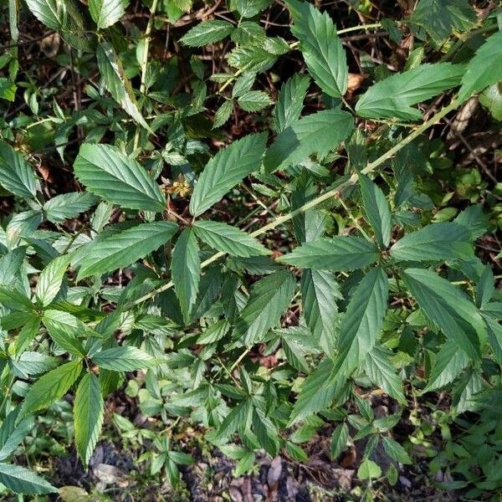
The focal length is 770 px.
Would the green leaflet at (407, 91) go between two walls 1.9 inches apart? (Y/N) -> Y
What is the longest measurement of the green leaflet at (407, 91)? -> 2.7 inches
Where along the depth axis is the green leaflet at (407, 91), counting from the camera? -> 18.1 inches
